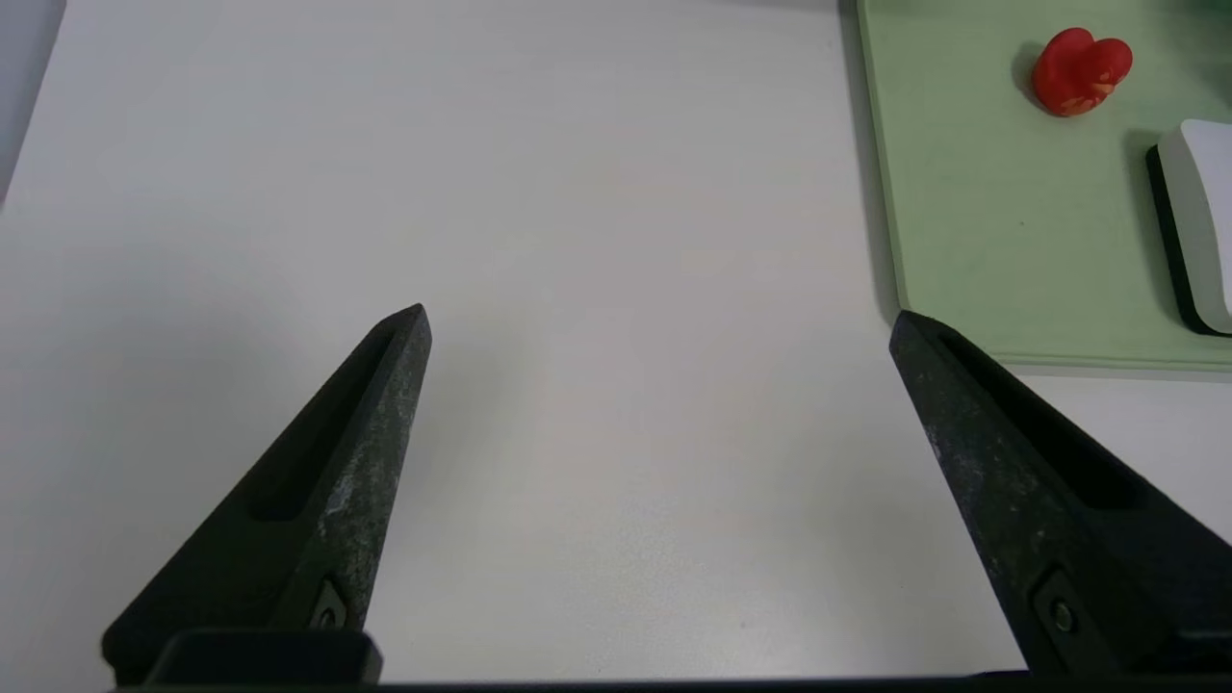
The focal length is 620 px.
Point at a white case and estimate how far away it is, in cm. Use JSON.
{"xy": [1199, 220], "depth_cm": 33.6}
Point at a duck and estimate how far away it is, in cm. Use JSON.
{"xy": [1081, 71], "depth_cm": 35.1}
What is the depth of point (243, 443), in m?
0.260
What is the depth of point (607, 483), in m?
0.276
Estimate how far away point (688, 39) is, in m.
0.357
